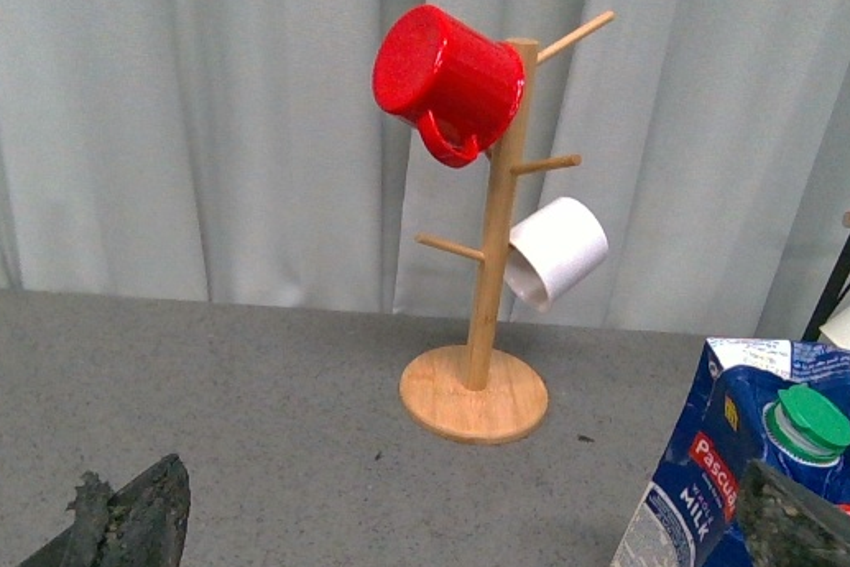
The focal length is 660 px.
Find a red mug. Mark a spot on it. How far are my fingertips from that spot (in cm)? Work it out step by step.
Where the fingertips would meet: at (454, 497), depth ~ 10.2 cm
Red mug: at (446, 68), depth ~ 37.4 cm
Forward = object depth - fingertip depth = 37.4 - 10.2 = 27.2 cm
Right of the fingertips ~ 1.9 cm
Down from the fingertips ~ -18.8 cm
Straight-line distance = sqrt(forward**2 + right**2 + down**2) = sqrt(27.2**2 + 1.9**2 + (-18.8)**2) = 33.1 cm
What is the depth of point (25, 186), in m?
0.644
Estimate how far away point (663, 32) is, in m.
0.534
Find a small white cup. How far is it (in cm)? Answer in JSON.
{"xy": [561, 252], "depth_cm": 50.1}
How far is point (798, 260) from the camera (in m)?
0.682
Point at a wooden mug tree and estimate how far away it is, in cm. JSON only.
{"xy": [489, 252], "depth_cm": 49.9}
